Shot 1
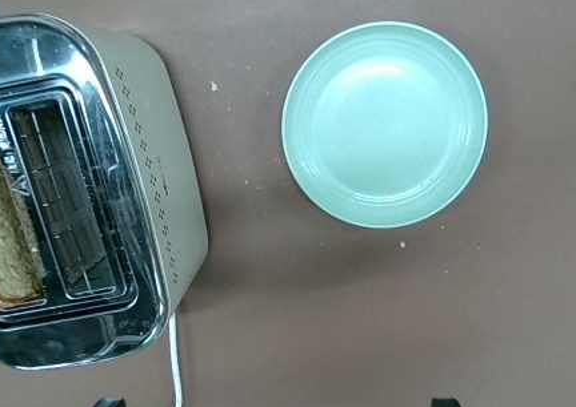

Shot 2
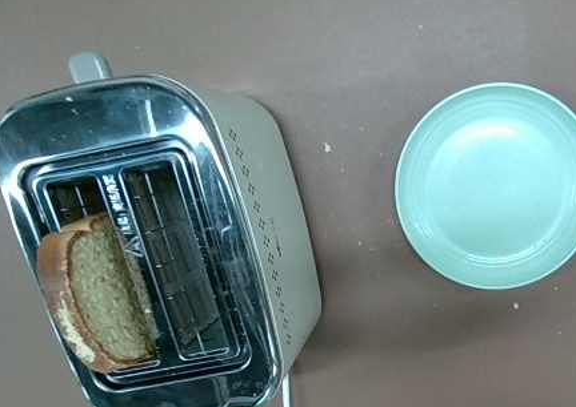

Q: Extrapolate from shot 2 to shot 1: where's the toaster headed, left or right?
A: left
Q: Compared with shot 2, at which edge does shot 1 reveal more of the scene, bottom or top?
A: bottom
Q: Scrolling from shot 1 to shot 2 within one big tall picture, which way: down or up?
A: up
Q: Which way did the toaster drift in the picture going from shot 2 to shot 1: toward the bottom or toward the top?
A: toward the top
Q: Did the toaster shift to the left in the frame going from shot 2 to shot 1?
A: yes
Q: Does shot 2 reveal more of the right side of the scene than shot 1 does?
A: no
